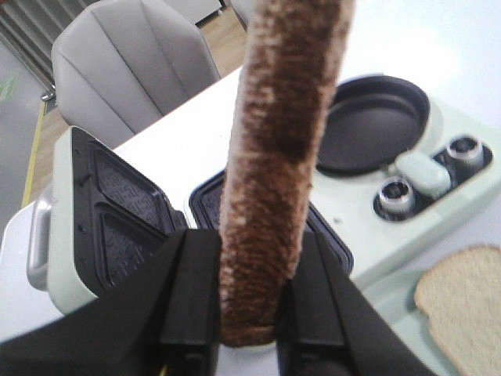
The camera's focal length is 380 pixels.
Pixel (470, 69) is 0 mm above the work surface.
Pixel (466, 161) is 74 mm above the work surface.
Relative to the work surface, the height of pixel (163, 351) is 345 mm.
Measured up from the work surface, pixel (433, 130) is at 61 mm.
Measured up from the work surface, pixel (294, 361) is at 334 mm.
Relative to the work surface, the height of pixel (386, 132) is 56 mm.
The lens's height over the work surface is 408 mm.
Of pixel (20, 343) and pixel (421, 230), pixel (20, 343) is higher.
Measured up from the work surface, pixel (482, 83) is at 0 mm.
